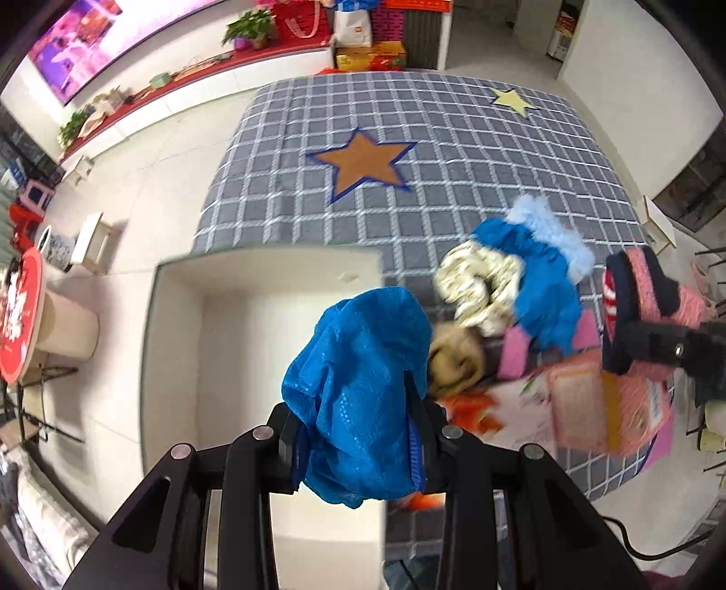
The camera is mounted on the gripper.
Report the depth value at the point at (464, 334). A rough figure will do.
22cm.
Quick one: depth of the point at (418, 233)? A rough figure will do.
31cm.
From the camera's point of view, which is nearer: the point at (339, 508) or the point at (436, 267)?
The point at (339, 508).
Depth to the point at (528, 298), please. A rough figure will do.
18cm.
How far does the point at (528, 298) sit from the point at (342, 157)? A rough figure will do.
30cm.
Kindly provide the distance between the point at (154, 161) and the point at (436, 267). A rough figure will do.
180cm.
